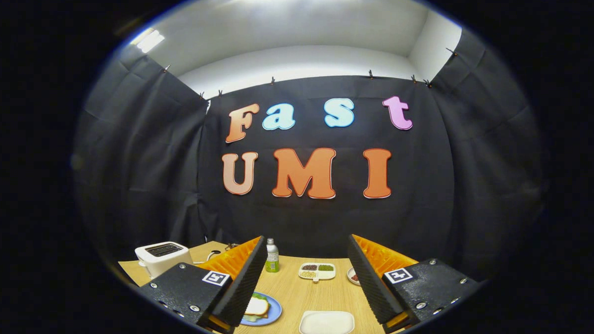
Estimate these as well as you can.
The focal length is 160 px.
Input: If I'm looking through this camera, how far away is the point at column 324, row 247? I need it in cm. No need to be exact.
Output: 80 centimeters
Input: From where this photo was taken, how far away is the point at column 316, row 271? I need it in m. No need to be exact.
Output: 0.54 meters
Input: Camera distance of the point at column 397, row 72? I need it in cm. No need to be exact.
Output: 106 centimeters
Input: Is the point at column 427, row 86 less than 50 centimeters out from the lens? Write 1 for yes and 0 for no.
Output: 0
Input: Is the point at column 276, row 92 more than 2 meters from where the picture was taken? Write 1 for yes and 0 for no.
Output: 0
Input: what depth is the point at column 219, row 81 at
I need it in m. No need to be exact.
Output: 1.46 meters
